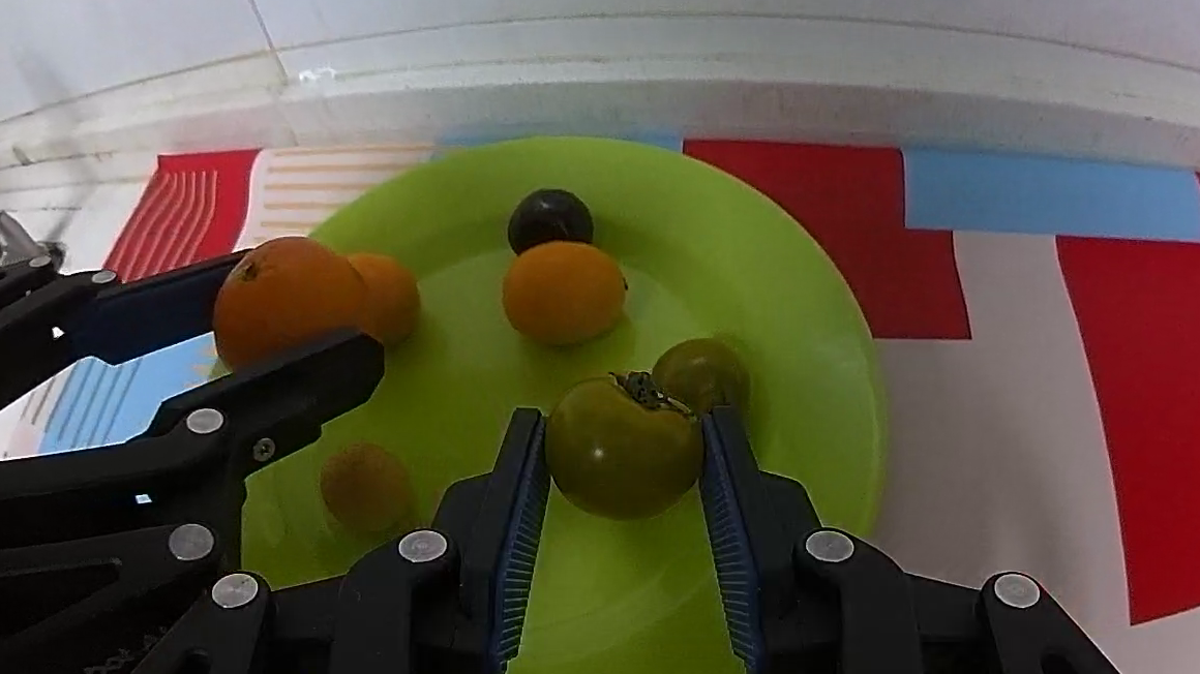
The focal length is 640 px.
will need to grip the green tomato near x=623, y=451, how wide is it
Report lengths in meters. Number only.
0.03
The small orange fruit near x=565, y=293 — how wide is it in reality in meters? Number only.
0.04
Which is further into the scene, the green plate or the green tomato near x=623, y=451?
green plate
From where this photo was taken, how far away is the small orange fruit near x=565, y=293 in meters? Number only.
0.19
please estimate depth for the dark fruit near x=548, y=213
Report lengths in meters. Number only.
0.21
